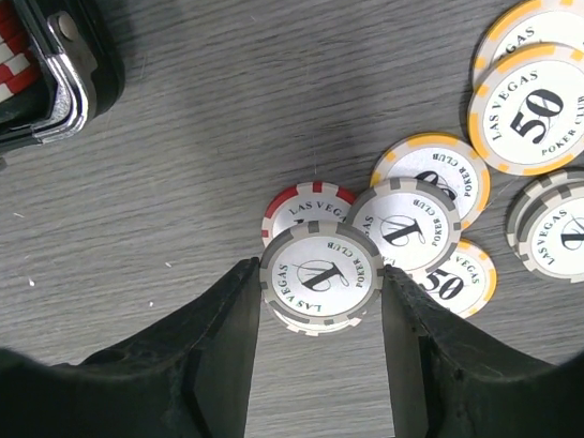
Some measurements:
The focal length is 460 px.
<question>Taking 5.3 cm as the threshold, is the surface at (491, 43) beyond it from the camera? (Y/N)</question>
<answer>Y</answer>
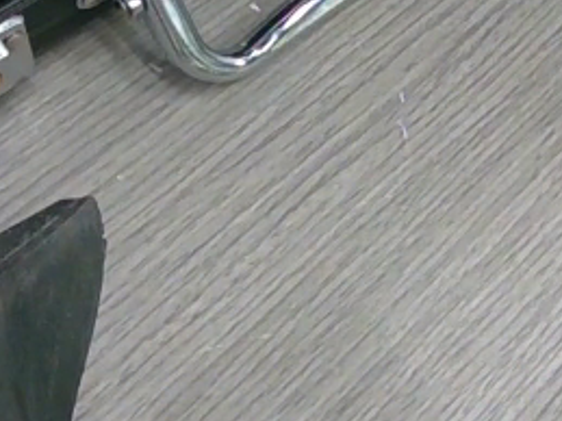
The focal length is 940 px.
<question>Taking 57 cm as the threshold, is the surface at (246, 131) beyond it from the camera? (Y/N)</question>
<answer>N</answer>
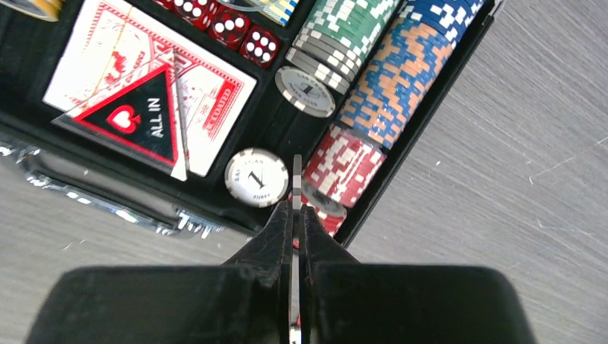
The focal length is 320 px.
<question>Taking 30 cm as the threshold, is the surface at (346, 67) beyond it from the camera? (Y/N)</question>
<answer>N</answer>
